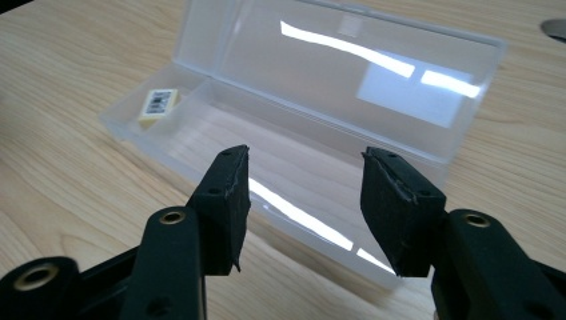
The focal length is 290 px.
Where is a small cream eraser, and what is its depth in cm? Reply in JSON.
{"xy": [162, 98], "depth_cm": 22.9}
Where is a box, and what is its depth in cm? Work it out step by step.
Position in the image: (313, 79)
Opposite edges: (178, 40), (448, 165)
Size in pixels = √((448 − 178)² + (165 − 40)²) = 298 px
Actual size ≈ 21.1 cm
Distance from the camera = focal length × actual size ÷ size in pixels = 290 × 21.1 ÷ 298 = 20.5 cm
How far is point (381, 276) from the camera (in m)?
0.143
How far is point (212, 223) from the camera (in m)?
0.073
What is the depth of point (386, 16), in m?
0.172
